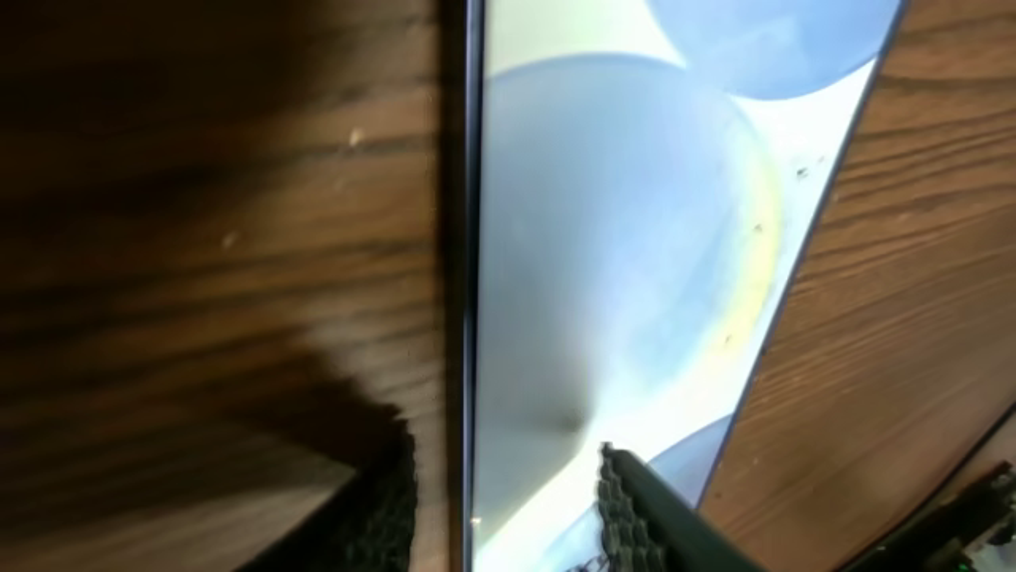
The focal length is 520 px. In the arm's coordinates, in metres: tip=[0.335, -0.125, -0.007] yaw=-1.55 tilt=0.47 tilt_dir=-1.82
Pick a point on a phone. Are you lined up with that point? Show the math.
Phone: at (661, 110)
Where the gripper would land: (491, 445)
Error right in the picture ≈ 0.028 m
Error up in the picture ≈ 0.060 m
Picture right, in the arm's axes = (cos(yaw), sin(yaw)) = (cos(-1.55), sin(-1.55)) = (0.021, -1.000)
Picture up, in the arm's axes = (-sin(yaw), cos(yaw)) = (1.000, 0.021)
Move = error right × picture right + error up × picture up = 0.028 × (0.021, -1.000) + 0.060 × (1.000, 0.021) = (0.061, -0.027) m
Target = tip + move = (0.335, -0.125) + (0.061, -0.027) = (0.396, -0.152) m
Length of the move = √(0.061² + (-0.027)²) = 0.067 m
Lined up (within 0.02 m)? 0.067 ≥ 0.02, so no
